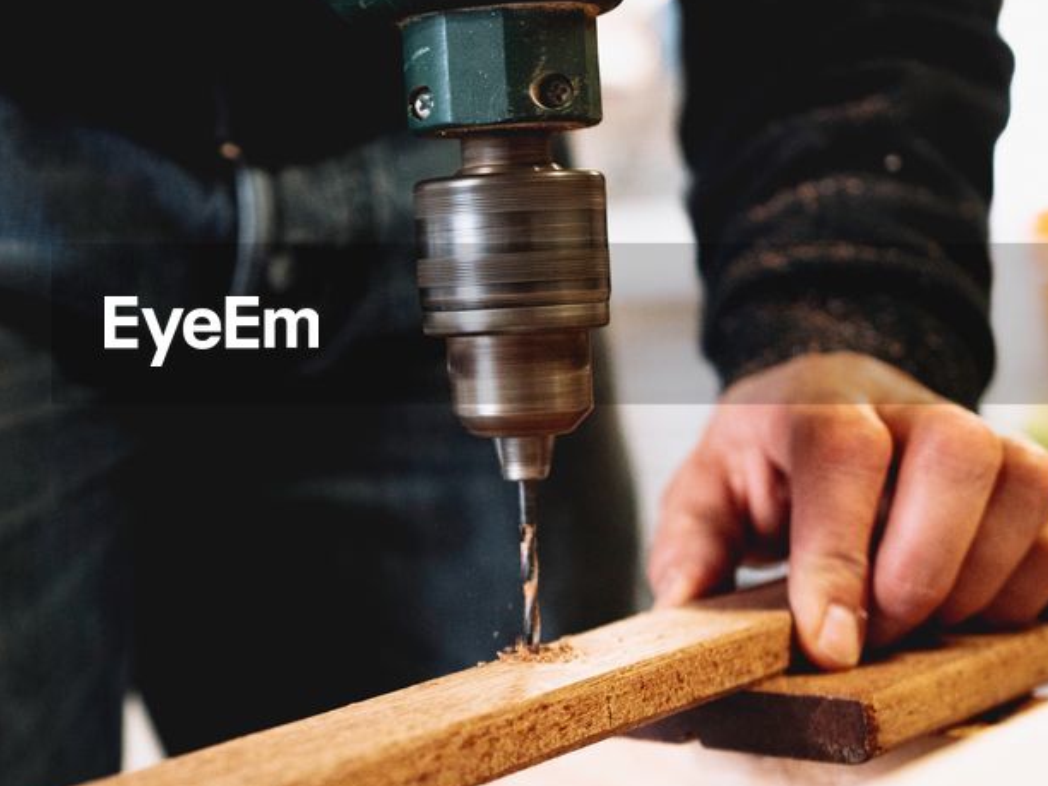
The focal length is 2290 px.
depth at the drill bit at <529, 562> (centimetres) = 55
